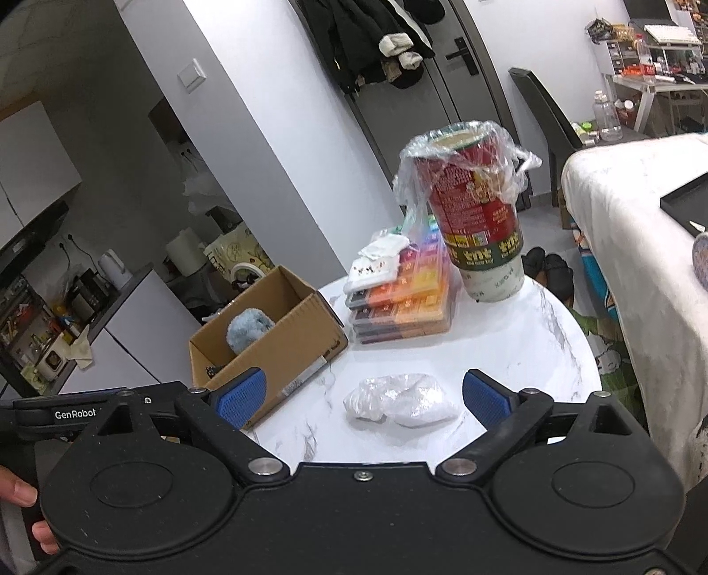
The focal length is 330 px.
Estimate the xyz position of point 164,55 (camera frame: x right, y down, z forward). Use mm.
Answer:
(-626, -742, 693)

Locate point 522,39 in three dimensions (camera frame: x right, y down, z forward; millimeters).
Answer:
(784, -1248, 1131)

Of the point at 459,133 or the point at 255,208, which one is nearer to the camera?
the point at 459,133

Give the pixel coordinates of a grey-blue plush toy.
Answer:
(248, 332)

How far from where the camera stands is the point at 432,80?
1.407 m

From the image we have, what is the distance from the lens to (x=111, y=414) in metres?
0.067

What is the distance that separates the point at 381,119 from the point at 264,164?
0.963 meters

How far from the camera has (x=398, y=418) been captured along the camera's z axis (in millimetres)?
295

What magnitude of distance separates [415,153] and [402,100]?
1.483m

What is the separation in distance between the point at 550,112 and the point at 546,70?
17.85 inches

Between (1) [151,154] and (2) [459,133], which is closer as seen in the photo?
(2) [459,133]

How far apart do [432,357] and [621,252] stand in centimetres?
74.7

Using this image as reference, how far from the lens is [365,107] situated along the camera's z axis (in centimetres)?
157.8

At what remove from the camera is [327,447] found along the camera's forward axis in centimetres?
33.9

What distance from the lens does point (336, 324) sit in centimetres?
42.8

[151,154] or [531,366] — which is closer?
[531,366]

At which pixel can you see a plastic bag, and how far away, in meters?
[413,177], 0.331 meters

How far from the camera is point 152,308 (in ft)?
5.175

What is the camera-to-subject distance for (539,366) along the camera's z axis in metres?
0.297
